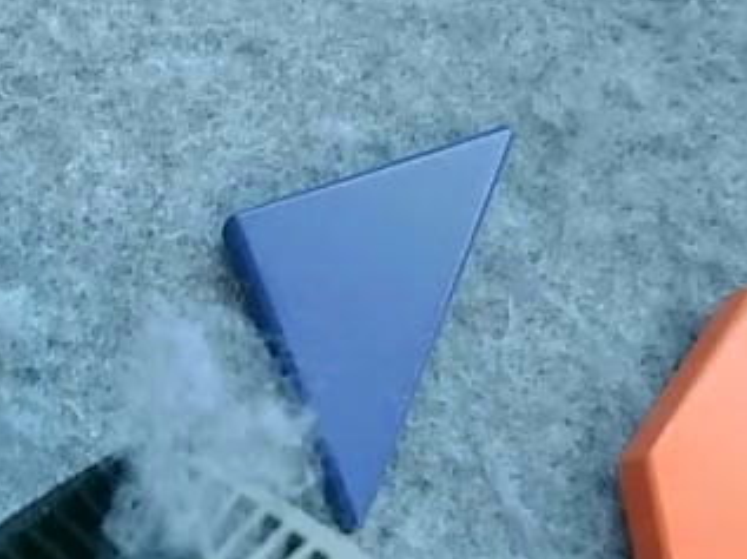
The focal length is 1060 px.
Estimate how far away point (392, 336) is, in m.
0.145
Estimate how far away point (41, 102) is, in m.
0.154
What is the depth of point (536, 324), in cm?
15.7
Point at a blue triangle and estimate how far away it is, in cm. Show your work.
Location: (380, 291)
Opposite edges: (225, 252), (438, 333)
Span in the image = √((438 − 225)² + (333 − 252)²) = 228 px
True span ≈ 3.1 cm
Depth = focal length × true span ÷ span in the image = 1060 × 3.1 ÷ 228 = 14.4 cm
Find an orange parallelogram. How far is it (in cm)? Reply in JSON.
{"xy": [726, 553], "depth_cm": 14.4}
